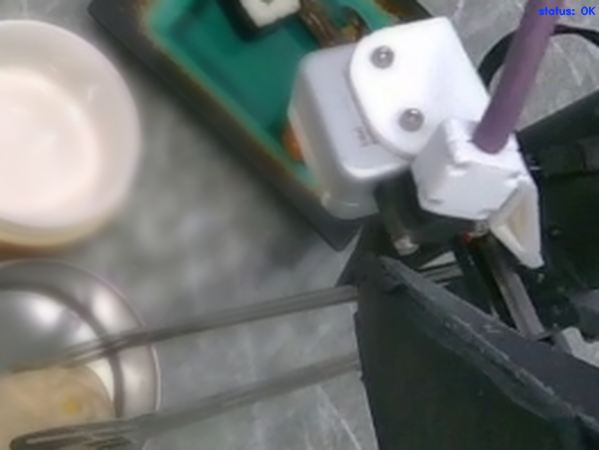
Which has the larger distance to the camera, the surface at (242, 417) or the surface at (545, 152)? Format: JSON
{"result": "surface at (242, 417)"}
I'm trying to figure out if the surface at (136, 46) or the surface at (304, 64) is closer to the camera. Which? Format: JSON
{"result": "surface at (304, 64)"}
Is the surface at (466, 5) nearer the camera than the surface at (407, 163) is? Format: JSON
{"result": false}
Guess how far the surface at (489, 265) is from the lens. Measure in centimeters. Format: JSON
{"result_cm": 27.3}
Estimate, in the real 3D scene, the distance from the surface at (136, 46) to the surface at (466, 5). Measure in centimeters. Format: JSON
{"result_cm": 30.9}
